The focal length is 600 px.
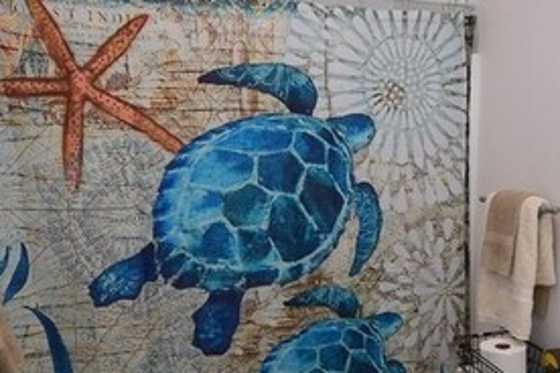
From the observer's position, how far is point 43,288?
1867 millimetres

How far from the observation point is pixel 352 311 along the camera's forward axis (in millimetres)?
1998

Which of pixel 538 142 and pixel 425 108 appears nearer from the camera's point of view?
pixel 538 142

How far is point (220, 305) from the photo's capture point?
6.34ft

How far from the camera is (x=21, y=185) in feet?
6.05

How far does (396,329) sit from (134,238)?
89 cm

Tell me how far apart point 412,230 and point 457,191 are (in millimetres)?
215

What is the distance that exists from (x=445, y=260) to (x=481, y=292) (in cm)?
31

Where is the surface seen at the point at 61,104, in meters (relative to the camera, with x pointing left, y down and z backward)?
(0.57, -0.22, -1.85)

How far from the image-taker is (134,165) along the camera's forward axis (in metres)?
1.89

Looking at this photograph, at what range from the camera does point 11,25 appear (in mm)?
1822

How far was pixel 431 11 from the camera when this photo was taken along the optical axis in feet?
6.75

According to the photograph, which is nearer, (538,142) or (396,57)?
(538,142)

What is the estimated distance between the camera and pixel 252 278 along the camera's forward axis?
194cm

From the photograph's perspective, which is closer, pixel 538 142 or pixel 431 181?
pixel 538 142

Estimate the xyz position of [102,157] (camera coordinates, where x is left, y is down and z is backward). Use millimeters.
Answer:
(480, -75, -1876)

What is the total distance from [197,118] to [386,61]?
24.6 inches

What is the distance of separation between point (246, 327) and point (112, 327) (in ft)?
1.26

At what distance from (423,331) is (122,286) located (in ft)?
3.23

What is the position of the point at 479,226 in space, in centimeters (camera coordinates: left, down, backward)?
(-72, 14, -206)

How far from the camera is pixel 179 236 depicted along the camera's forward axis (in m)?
1.90
